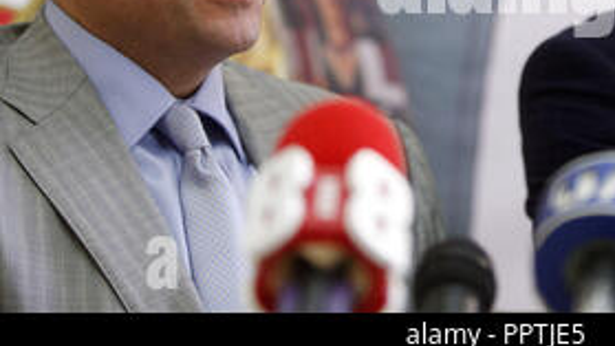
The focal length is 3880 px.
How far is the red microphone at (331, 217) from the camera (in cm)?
178.8
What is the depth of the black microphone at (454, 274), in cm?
186.1
